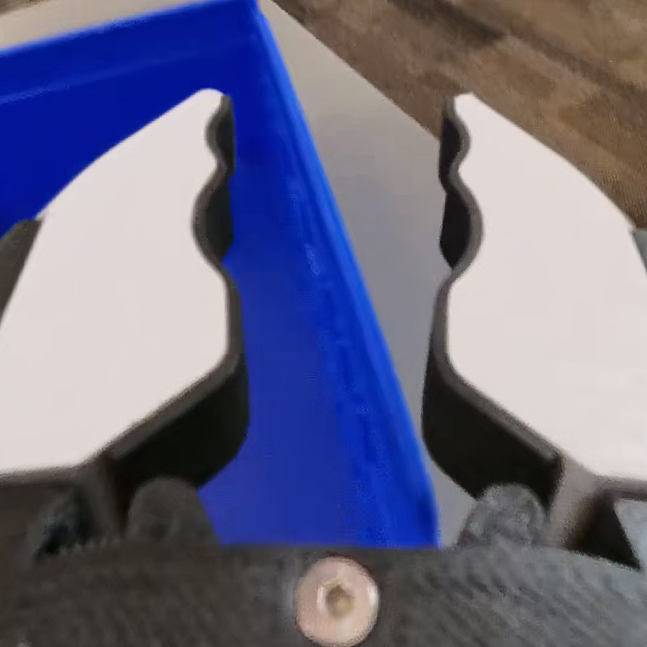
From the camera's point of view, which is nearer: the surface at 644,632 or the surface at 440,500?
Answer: The surface at 644,632.
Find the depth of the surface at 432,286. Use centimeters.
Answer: About 31.5 cm.
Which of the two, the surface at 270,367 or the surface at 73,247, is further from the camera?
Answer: The surface at 270,367.
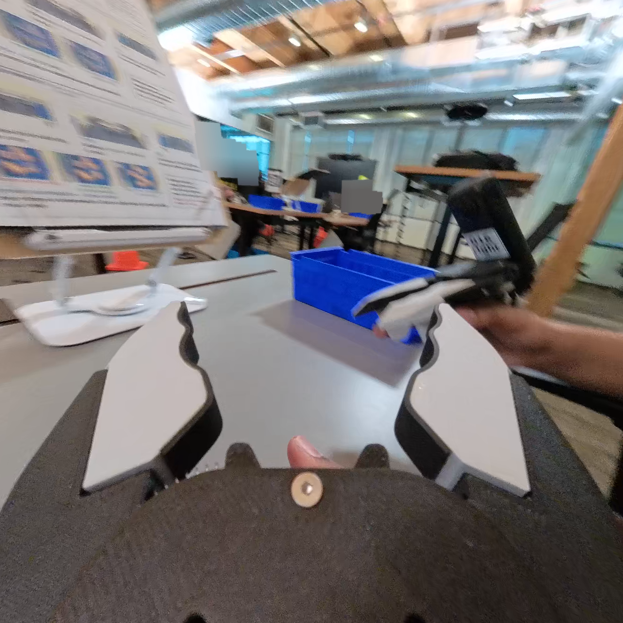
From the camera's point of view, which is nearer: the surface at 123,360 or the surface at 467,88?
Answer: The surface at 123,360.
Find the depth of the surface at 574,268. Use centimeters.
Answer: About 217.5 cm.
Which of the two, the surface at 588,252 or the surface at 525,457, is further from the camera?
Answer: The surface at 588,252.
